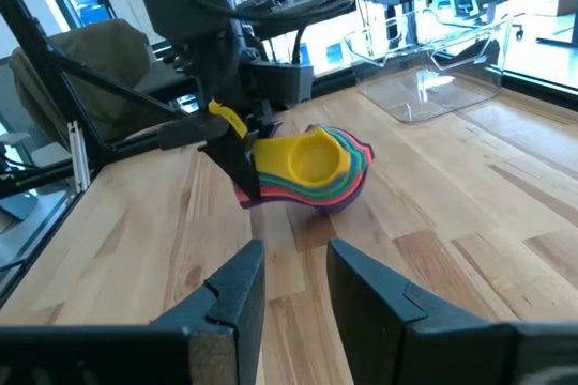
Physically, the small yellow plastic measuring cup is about 87 millimetres in length.
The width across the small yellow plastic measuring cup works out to 49 millimetres.
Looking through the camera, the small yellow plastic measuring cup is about 335 millimetres away.
